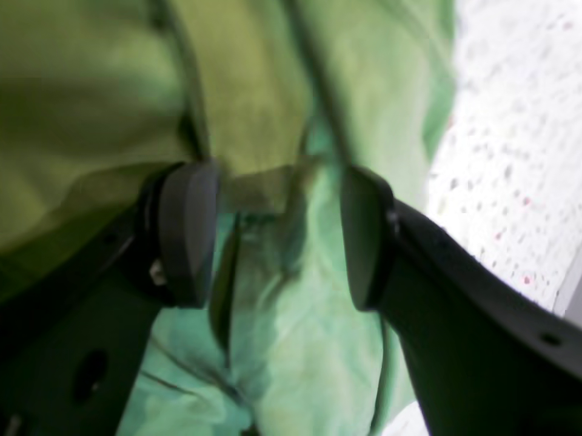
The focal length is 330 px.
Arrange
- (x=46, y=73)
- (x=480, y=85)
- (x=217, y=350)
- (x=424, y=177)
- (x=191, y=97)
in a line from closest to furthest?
(x=46, y=73), (x=191, y=97), (x=217, y=350), (x=424, y=177), (x=480, y=85)

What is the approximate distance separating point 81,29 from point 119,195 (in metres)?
0.048

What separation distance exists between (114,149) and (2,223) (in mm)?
36

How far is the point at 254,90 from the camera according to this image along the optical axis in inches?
4.71

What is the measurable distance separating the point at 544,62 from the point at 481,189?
5.82 inches

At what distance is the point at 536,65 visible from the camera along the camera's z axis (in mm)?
304

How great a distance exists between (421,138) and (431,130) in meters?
0.012

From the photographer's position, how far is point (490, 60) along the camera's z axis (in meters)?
0.251

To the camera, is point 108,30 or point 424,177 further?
point 424,177

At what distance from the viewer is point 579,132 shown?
414 millimetres

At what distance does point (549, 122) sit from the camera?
348mm

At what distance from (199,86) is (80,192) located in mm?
50

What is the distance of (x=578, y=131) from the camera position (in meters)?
0.410

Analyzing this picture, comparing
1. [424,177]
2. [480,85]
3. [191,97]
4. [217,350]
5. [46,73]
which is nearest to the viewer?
[46,73]

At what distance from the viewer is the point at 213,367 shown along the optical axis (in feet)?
0.426

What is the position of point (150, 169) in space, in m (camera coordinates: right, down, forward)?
(-0.047, -0.016, 0.109)

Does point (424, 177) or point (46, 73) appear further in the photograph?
point (424, 177)

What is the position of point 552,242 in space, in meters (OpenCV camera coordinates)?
(0.321, 0.030, 0.423)

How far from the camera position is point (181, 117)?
0.109m

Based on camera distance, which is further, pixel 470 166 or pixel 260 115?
pixel 470 166

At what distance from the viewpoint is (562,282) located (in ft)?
1.605

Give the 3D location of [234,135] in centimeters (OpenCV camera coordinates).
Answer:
(-2.0, -2.9, 11.8)
